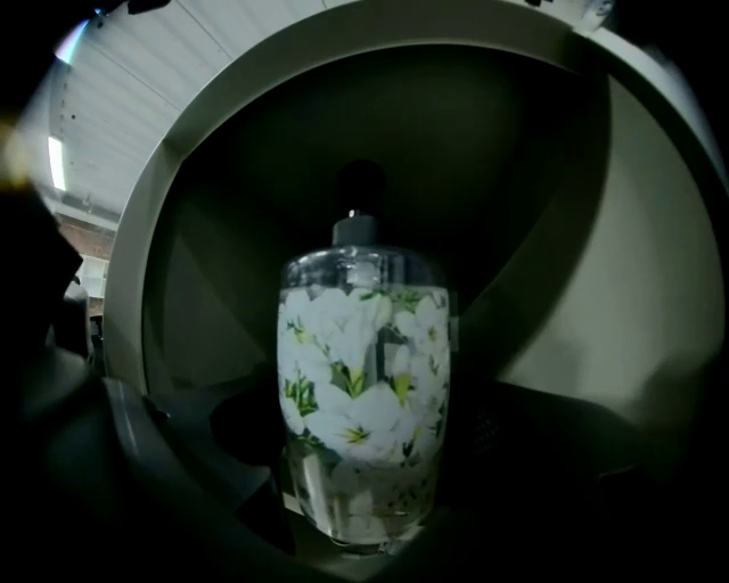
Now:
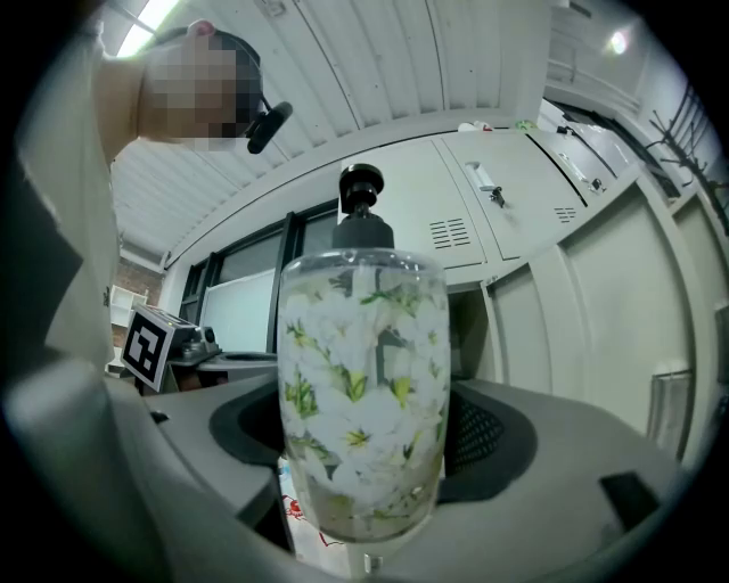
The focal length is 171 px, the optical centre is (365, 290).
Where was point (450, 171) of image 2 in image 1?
out of view
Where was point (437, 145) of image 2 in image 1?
out of view
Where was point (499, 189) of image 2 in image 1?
out of view
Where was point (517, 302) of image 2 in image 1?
out of view
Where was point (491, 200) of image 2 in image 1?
out of view
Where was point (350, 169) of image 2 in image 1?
moved
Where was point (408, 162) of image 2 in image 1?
out of view
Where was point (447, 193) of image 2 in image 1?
out of view
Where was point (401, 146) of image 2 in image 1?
out of view
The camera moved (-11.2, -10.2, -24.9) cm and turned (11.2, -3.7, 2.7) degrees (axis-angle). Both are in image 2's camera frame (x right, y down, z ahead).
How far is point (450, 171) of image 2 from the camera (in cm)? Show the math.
In image 1: out of view, so can't triangulate
Estimated depth ≈ 33.5 cm
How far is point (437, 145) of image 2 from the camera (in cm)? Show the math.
In image 1: out of view, so can't triangulate
Estimated depth ≈ 37.5 cm
